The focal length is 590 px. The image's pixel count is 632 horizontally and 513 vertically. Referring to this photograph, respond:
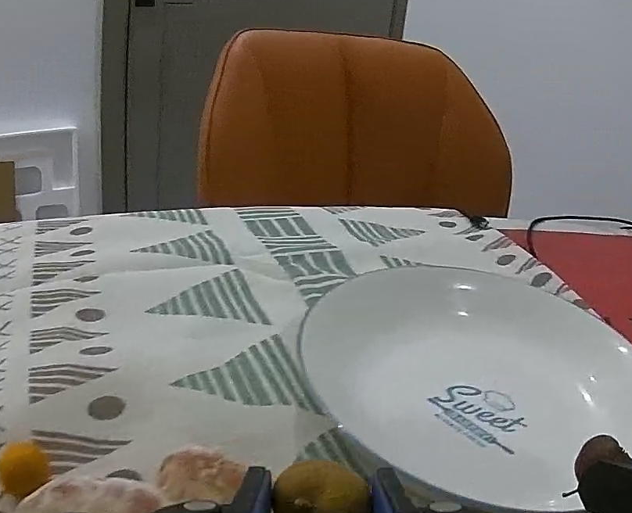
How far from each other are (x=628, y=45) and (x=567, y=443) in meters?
0.95

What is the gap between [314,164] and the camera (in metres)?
0.80

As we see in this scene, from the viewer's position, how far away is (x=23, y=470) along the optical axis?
210 mm

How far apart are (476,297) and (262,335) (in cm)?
13.9

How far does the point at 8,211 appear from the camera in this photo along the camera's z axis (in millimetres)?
1510

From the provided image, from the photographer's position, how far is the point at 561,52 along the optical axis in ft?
3.67

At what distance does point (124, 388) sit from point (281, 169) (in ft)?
1.66

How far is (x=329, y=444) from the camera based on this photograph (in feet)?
0.87

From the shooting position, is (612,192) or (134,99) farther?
(134,99)

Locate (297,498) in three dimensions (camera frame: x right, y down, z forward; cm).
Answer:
(-0.4, 5.5, 12.6)

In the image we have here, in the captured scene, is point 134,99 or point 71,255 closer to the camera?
point 71,255

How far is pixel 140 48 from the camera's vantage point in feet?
4.98

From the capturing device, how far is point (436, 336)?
0.35 metres

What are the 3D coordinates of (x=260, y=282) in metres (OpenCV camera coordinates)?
(-0.039, 0.018, 0.405)

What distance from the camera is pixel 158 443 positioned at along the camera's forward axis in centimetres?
25.6

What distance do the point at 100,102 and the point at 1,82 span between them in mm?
300

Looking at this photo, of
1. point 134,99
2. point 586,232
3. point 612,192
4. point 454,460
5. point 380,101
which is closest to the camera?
point 454,460

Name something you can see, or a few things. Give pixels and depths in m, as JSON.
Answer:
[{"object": "greenish-brown fruit", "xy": [321, 512], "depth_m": 0.124}, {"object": "white plate", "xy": [385, 321], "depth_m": 0.340}, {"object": "tabletop", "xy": [16, 306], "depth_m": 0.347}]
